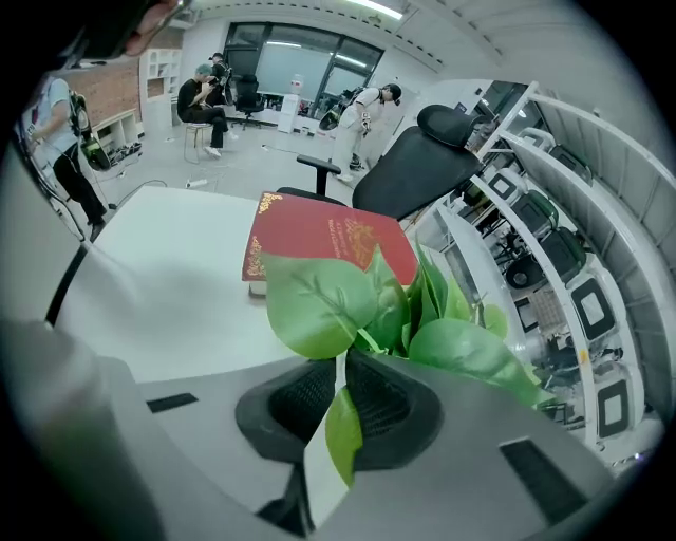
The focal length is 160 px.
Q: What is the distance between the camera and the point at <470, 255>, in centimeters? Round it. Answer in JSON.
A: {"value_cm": 96}
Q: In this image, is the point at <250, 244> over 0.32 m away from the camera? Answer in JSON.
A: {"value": false}
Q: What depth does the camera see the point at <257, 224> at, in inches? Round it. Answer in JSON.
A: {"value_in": 8}
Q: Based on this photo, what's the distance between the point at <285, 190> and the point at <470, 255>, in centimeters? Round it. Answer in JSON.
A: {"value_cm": 129}
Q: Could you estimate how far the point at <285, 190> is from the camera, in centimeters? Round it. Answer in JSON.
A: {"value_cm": 79}
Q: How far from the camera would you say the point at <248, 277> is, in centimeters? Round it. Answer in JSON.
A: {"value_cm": 15}
